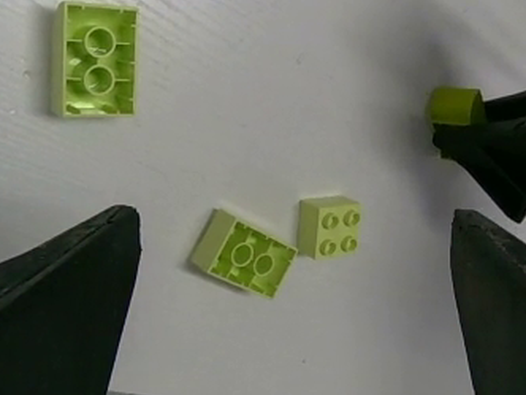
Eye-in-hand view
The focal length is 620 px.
From the camera's view, which side of the lime green lego at column 95, row 35 should you push, right or left, to slide it away from the square green lego at column 331, row 218?

right

Which way, left or right, would the square green lego at column 331, row 218 travel in the picture if someone kicked it straight at the lime green lego at column 95, row 35?

left

